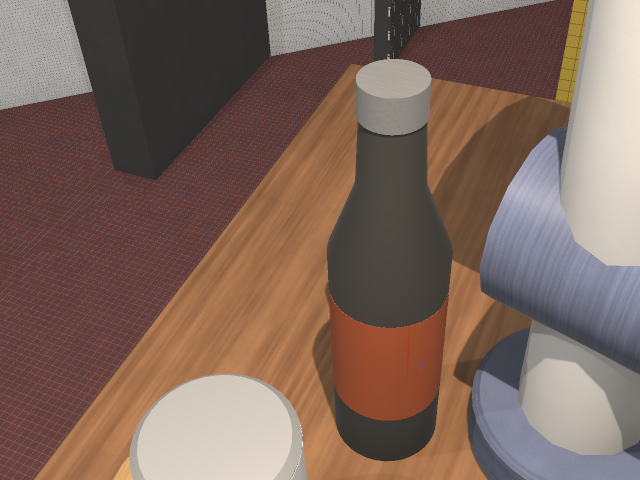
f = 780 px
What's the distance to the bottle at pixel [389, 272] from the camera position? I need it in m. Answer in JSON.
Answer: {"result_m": 0.35}
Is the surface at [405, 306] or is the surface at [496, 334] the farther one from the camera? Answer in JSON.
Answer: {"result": "surface at [496, 334]"}
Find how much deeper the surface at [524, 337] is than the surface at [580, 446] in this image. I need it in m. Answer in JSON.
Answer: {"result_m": 0.06}
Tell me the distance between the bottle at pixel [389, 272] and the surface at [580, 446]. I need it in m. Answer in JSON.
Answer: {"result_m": 0.15}
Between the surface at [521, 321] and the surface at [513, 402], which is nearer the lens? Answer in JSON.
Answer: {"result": "surface at [513, 402]"}
